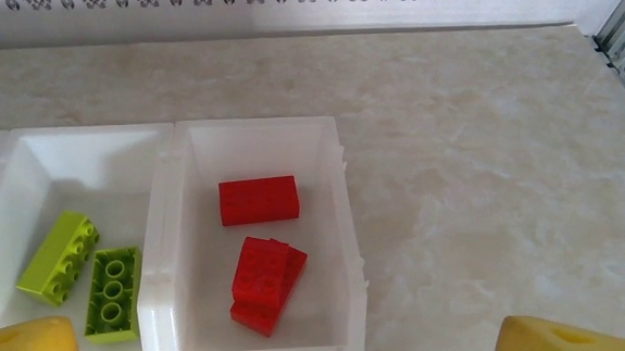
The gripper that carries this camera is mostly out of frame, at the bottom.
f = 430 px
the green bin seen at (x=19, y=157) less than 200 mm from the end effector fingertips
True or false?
false
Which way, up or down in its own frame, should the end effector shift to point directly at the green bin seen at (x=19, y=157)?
down
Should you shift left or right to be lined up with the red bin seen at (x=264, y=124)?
left
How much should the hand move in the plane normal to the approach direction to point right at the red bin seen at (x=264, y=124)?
left 1.5 cm and down 3.1 cm
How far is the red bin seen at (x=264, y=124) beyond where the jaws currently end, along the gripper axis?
roughly 23.8 cm
